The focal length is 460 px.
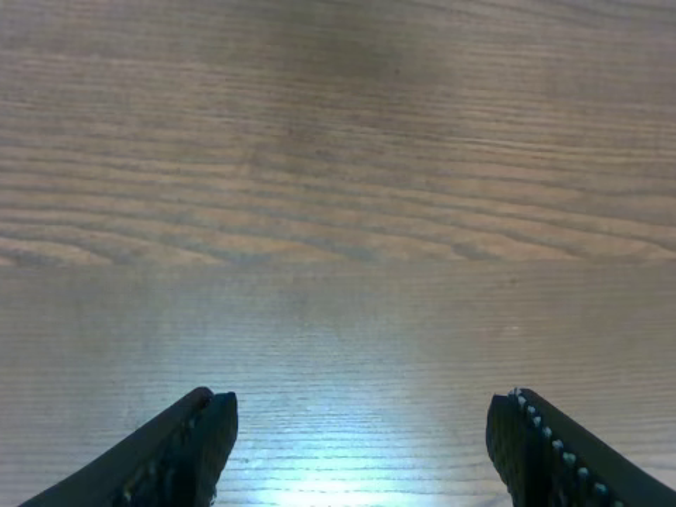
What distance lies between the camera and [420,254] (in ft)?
1.113

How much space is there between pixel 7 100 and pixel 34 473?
24.7 cm

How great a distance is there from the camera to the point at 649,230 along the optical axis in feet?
1.180

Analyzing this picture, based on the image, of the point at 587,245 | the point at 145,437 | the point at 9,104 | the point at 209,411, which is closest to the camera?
the point at 145,437

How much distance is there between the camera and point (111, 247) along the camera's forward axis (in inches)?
12.51

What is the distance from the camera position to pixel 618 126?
359 mm

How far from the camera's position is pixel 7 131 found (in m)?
0.313

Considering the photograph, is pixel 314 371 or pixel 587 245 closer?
pixel 314 371

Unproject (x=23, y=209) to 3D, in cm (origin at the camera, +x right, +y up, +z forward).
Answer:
(-20.8, 2.9, 31.3)

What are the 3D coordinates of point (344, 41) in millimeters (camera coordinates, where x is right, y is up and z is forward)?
(5, 157, 338)

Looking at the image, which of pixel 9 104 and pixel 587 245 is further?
pixel 587 245

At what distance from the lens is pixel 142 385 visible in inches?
12.51

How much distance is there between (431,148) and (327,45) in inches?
4.23

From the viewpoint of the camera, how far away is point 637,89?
0.362 meters

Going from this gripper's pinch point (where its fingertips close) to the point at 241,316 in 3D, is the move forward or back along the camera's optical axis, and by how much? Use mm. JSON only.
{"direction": "forward", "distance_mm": 230}

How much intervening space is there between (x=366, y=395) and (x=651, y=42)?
37.0 centimetres

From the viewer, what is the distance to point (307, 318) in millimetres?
330

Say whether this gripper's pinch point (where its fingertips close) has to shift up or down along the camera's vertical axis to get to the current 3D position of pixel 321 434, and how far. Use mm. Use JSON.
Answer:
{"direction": "down", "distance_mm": 96}

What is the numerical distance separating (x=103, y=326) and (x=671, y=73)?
483 millimetres

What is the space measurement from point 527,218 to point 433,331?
0.115m

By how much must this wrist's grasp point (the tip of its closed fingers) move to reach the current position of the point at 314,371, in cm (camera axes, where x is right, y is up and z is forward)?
(-2.1, -5.0, 23.4)

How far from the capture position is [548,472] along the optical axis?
2.94 inches

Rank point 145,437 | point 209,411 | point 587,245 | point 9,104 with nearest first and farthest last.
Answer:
point 145,437 → point 209,411 → point 9,104 → point 587,245

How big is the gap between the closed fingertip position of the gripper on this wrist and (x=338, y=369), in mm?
242

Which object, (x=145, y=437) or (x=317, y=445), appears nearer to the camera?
(x=145, y=437)

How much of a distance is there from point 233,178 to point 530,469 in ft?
0.932

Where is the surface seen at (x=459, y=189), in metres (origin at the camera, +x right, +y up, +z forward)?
(0.093, 0.049, 0.344)
